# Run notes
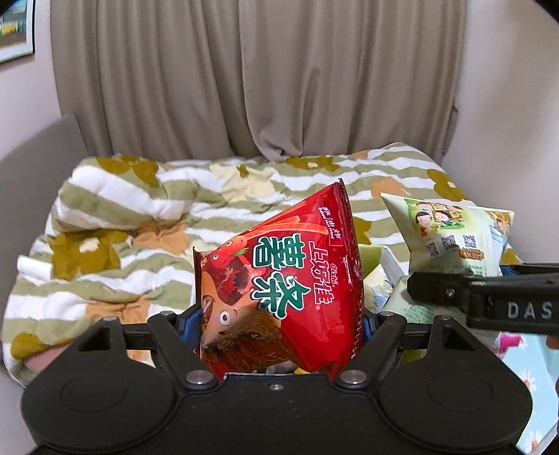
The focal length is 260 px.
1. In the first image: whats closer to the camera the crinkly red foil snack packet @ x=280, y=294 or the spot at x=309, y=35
crinkly red foil snack packet @ x=280, y=294
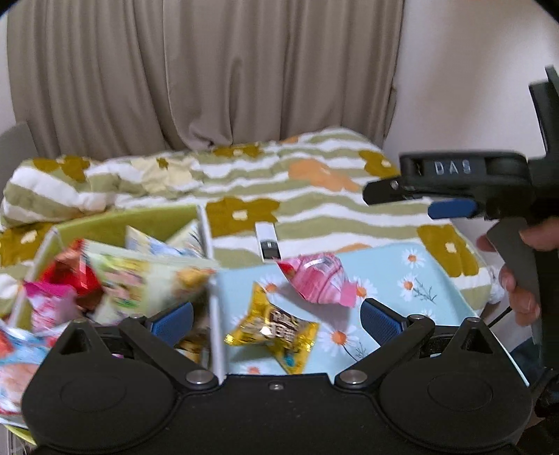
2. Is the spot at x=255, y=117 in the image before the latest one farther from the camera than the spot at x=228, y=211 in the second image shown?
Yes
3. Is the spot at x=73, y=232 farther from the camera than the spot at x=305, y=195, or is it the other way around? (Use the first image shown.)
spot at x=305, y=195
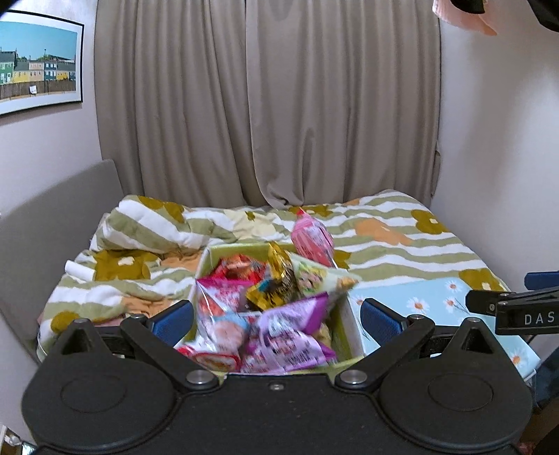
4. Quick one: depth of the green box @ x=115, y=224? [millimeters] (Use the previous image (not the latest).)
323
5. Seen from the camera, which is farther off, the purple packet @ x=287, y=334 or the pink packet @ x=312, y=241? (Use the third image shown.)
pink packet
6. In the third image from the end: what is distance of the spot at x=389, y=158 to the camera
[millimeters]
1181
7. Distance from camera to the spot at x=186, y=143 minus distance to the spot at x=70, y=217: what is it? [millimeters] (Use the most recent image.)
527
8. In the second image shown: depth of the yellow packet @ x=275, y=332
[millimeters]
279
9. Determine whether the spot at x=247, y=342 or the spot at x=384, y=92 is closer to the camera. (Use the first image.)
spot at x=247, y=342
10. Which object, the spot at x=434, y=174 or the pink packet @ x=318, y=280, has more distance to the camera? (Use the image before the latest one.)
pink packet @ x=318, y=280
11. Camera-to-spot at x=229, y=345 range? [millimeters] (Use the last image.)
292
